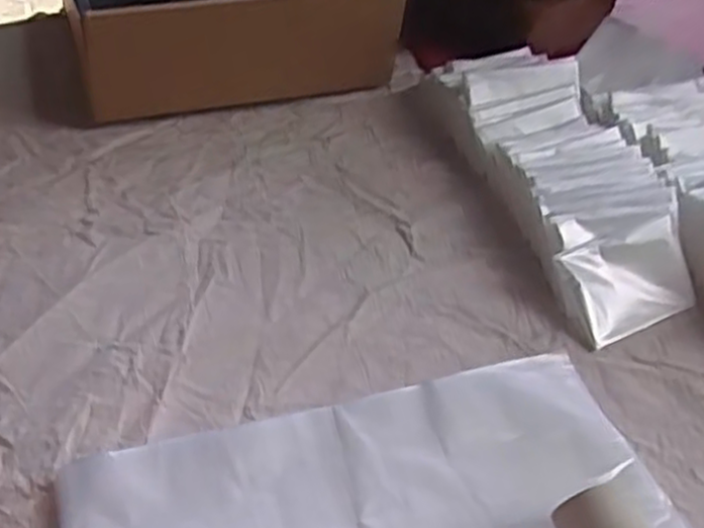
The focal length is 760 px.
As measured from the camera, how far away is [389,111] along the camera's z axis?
2.226ft

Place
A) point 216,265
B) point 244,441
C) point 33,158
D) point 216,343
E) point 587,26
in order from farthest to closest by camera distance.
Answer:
point 587,26
point 33,158
point 216,265
point 216,343
point 244,441

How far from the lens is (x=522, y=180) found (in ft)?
1.864

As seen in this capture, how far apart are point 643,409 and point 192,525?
0.280 meters

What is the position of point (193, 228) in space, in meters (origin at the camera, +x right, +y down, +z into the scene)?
(-0.114, -0.025, 0.542)

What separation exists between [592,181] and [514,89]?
0.364ft

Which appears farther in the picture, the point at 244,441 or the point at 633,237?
the point at 633,237

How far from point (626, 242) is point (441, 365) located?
0.479 feet

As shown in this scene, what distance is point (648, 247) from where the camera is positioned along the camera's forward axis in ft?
1.780

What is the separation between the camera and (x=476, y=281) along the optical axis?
0.542m

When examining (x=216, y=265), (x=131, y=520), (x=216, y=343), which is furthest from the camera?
(x=216, y=265)

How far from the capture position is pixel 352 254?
548 mm

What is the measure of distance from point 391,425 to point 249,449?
82 mm

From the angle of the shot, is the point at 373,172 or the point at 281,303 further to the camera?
the point at 373,172

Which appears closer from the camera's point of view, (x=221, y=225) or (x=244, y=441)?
(x=244, y=441)

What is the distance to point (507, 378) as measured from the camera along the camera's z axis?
46.3cm

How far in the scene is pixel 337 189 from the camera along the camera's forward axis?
0.595 meters

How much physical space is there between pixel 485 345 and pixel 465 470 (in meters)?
0.104

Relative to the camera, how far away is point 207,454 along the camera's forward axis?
1.326 feet

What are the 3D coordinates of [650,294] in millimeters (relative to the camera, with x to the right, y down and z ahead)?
(185, 24, 531)

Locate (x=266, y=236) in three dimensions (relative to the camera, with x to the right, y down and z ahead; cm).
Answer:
(-6.3, -1.9, 54.9)

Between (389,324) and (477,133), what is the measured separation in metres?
0.188

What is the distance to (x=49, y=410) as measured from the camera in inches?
16.35
